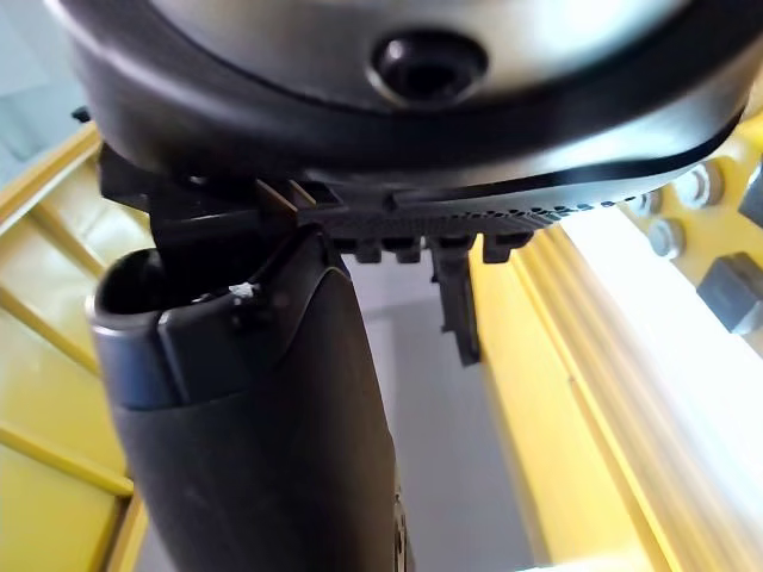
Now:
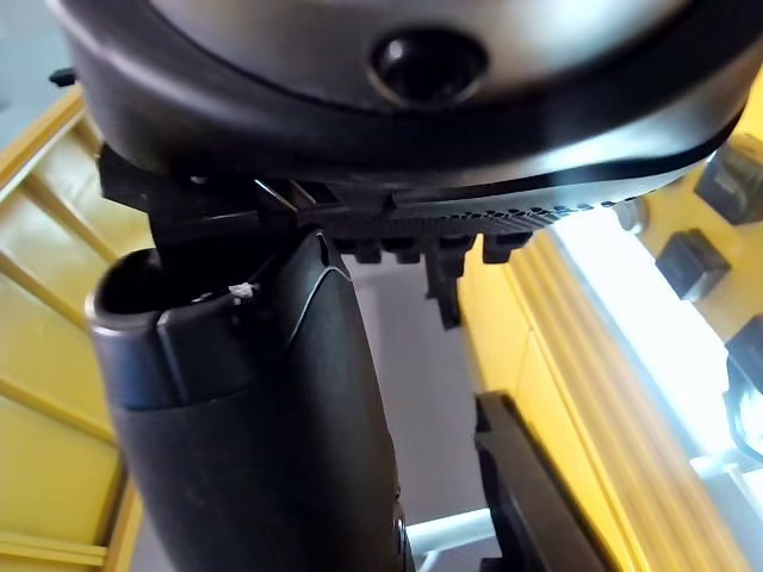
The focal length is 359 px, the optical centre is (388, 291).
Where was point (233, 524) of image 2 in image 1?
on the gripper
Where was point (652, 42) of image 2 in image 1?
on the gripper
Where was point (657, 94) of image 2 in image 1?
on the gripper
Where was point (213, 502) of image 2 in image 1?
on the gripper
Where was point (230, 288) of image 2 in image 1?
on the gripper
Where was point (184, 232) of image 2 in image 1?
on the gripper
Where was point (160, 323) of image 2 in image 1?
on the gripper
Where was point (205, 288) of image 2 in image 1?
on the gripper
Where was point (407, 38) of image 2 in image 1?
on the gripper
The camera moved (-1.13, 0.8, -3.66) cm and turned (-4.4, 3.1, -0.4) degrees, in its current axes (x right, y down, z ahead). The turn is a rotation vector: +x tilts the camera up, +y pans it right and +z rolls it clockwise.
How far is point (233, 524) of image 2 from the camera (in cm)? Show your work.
Same point in image 1: it moves with the camera, so can't triangulate
Estimated depth: about 6.0 cm
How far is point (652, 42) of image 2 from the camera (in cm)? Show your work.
Same point in image 1: it moves with the camera, so can't triangulate
Estimated depth: about 4.5 cm
